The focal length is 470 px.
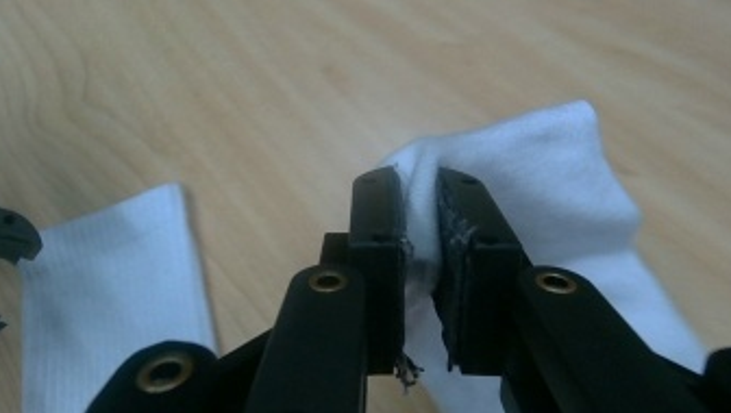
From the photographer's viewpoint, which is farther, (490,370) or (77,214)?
(77,214)

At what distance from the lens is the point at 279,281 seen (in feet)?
0.627

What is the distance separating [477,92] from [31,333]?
21.8 centimetres

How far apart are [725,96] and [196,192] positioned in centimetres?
25.0

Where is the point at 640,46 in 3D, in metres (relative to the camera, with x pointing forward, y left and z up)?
(0.237, -0.141, 0.082)

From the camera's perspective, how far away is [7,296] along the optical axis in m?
0.196

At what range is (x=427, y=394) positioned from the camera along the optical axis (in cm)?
16.8

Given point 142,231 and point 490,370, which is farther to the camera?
point 142,231

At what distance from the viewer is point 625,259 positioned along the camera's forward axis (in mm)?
180

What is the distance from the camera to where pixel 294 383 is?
0.054 metres

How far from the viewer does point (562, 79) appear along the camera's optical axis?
9.05 inches

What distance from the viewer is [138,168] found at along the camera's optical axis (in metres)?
0.223

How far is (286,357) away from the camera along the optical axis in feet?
0.189

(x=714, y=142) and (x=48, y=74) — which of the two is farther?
(x=48, y=74)

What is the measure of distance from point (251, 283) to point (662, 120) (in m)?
0.197

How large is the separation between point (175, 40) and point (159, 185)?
9.7 centimetres

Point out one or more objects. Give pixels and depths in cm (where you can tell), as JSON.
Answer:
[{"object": "sock", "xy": [549, 166]}, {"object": "tabletop", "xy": [233, 48], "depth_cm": 25.6}]

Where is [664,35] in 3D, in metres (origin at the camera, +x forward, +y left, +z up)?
(0.239, -0.155, 0.088)
